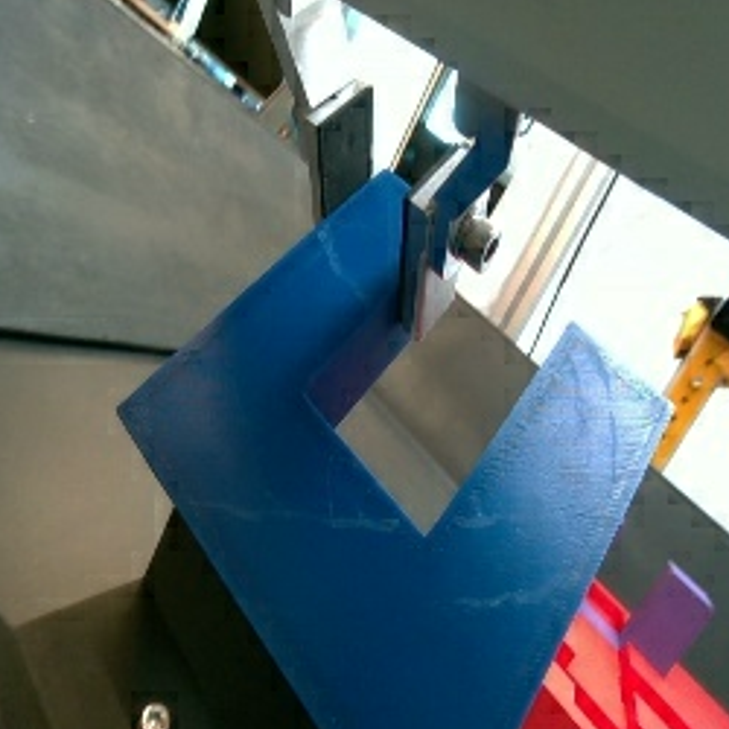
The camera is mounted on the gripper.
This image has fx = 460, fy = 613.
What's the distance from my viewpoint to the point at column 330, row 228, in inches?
5.4 in

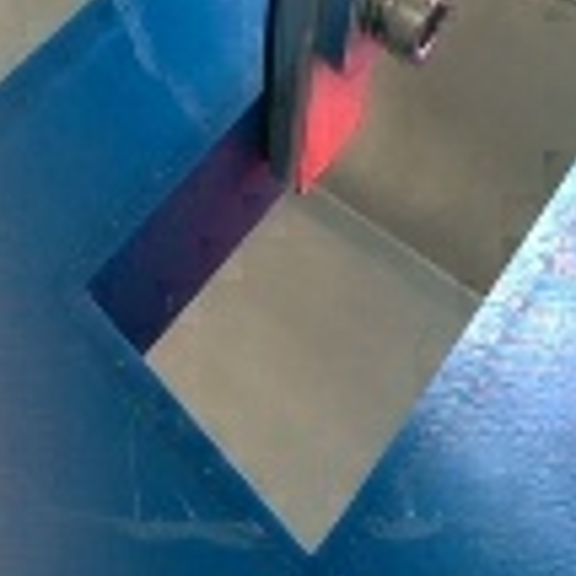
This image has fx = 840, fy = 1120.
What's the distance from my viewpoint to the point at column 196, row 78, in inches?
7.3 in

